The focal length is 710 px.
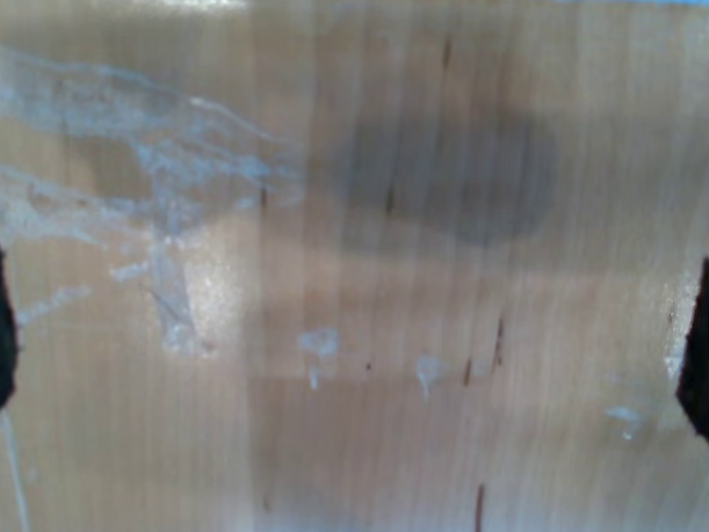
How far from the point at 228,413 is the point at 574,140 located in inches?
3.04

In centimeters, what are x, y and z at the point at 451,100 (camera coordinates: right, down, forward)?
(1.4, -2.5, 10.5)

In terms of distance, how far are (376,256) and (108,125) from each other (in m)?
0.05

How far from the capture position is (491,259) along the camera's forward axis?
0.378ft

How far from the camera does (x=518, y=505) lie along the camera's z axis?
0.14 meters

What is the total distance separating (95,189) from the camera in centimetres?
11.4

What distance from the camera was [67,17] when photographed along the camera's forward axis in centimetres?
10.3

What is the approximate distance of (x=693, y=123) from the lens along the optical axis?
4.11 inches

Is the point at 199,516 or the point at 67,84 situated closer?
the point at 67,84

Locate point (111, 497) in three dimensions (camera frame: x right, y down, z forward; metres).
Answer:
(-0.048, 0.046, 0.142)

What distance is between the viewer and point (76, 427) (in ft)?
0.44

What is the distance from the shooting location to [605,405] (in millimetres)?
126

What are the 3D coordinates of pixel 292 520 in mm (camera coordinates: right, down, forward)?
(-12, 51, 142)

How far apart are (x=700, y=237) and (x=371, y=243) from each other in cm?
5.2

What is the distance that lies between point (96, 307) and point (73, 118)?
0.108 feet

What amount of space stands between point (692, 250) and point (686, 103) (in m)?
0.02

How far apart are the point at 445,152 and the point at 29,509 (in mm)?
109

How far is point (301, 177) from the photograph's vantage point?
0.365 feet

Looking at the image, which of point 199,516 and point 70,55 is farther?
point 199,516

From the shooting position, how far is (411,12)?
0.10 metres
